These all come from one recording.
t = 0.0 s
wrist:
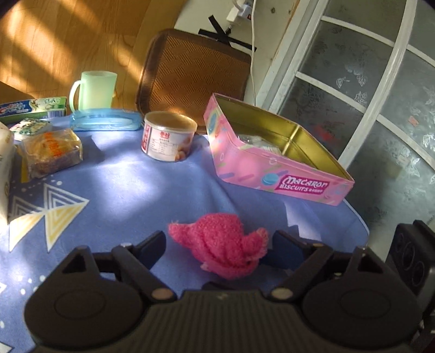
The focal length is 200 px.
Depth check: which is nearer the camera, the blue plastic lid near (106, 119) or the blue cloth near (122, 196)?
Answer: blue cloth
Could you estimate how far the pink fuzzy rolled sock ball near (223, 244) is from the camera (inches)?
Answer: 6.3
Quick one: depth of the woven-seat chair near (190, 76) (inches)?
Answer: 19.4
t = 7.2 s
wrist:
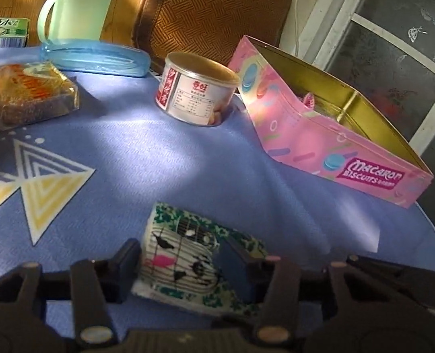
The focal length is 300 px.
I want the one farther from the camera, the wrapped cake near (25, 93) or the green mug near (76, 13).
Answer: green mug
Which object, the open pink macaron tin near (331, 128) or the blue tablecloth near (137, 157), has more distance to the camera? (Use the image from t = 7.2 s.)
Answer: open pink macaron tin
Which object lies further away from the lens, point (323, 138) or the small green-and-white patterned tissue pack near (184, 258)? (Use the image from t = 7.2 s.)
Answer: point (323, 138)
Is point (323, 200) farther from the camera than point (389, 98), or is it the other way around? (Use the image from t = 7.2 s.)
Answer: point (389, 98)
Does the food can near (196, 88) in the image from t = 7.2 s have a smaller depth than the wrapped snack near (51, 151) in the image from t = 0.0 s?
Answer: no
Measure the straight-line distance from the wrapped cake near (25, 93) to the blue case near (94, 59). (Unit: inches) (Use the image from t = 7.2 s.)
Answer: 6.0
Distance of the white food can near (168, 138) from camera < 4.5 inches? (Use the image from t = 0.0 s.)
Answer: no
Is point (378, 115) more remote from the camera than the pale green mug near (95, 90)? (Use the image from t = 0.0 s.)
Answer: yes
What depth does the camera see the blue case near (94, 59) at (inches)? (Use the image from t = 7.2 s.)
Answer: 12.7
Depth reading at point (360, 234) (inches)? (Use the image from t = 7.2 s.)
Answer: 11.7
